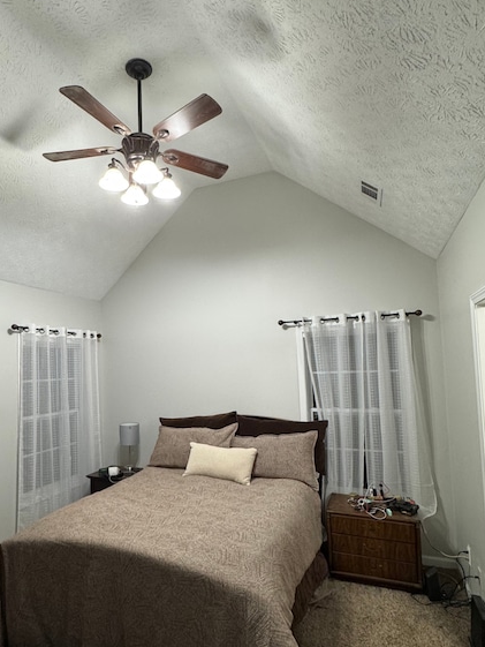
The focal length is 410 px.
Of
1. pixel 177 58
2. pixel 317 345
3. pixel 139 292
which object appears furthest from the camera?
pixel 139 292

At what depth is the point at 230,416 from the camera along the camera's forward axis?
3.67 m

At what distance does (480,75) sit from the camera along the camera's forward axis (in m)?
1.45

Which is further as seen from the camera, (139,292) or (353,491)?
(139,292)

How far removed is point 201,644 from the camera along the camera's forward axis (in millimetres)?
1599

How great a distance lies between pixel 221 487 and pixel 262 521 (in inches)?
26.0

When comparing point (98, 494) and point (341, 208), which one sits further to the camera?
point (341, 208)

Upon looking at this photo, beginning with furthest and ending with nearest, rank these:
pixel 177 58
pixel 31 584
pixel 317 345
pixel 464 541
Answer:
pixel 317 345 → pixel 464 541 → pixel 177 58 → pixel 31 584

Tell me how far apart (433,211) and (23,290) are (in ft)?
10.7

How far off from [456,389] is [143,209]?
2.96 m

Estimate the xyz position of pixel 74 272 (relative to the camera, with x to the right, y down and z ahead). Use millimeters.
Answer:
(-1648, -481, 3825)

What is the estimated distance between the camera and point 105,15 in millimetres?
1967

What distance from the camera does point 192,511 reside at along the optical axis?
7.70 feet

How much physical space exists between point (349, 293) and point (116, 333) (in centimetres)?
245

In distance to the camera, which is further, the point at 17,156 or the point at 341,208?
the point at 341,208

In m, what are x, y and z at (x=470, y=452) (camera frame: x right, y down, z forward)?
(1.35, 0.79, 2.56)

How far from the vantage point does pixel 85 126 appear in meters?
2.55

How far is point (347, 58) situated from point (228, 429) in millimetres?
2677

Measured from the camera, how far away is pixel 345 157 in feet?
8.25

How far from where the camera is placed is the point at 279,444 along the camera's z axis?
10.5 ft

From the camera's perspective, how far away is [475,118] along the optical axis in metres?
1.65

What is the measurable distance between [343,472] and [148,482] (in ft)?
5.21

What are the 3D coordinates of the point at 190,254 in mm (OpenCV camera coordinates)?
(-553, -693, 4176)
